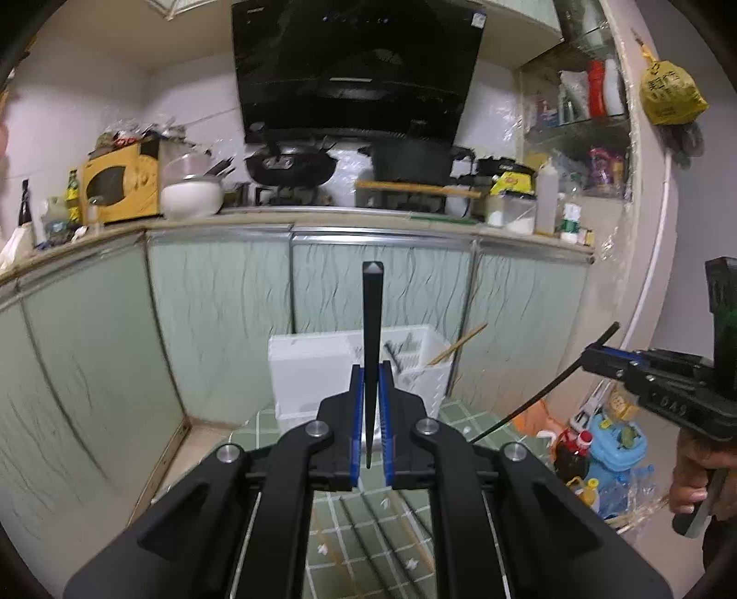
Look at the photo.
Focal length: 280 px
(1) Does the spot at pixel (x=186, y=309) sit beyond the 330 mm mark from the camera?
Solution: Yes
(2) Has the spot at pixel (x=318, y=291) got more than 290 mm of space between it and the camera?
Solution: Yes
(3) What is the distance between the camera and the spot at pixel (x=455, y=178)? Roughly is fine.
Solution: Along the camera's viewing axis, the spot at pixel (x=455, y=178) is 850 mm out.
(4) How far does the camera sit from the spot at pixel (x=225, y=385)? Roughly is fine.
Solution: The camera sees the spot at pixel (x=225, y=385) at a depth of 790 mm.
